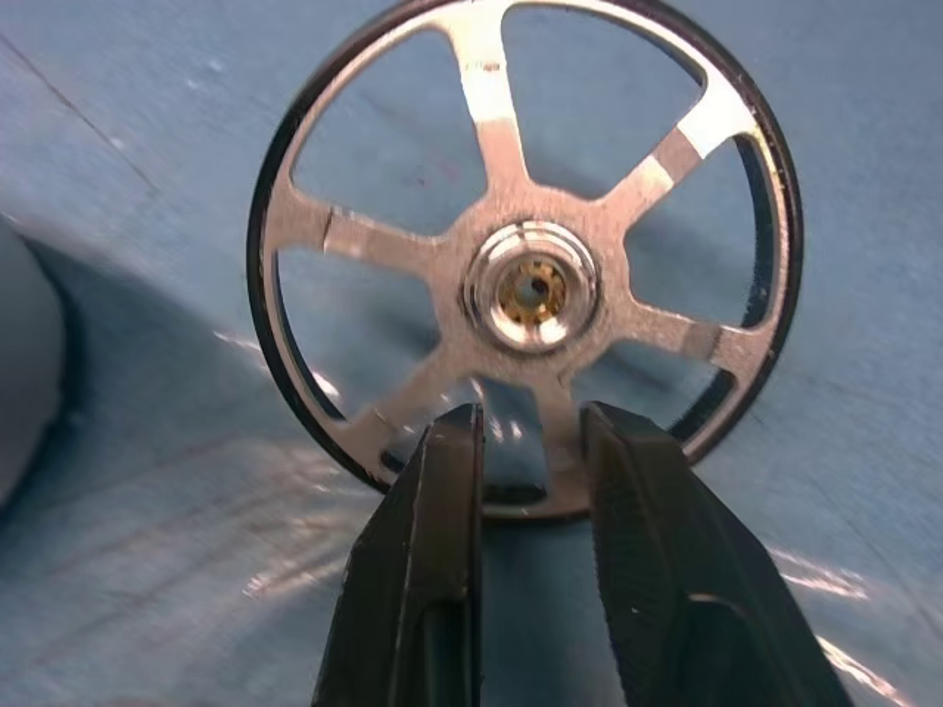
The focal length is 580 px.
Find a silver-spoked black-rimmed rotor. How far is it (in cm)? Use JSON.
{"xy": [525, 279], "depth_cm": 8.8}
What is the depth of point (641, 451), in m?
0.08
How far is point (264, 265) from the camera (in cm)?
10.1
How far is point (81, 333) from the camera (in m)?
0.14
